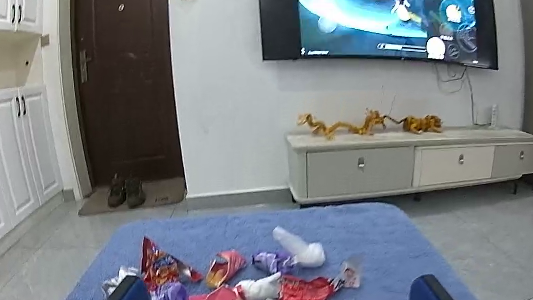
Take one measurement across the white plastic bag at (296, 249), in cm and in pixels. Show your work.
Real size ≈ 7.9 cm
Edges: (276, 241), (325, 261)
Size in pixels = √((325 - 276)² + (261 - 241)²) = 53 px
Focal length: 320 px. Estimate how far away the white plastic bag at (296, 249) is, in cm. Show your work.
Depth = focal length × real size / size in pixels = 320 × 7.9 / 53 = 47.7 cm
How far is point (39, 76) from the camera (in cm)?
179.3
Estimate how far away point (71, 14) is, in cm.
184.6
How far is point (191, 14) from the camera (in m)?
1.493
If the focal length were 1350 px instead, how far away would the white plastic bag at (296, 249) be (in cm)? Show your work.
Depth = focal length × real size / size in pixels = 1350 × 7.9 / 53 = 201.2 cm
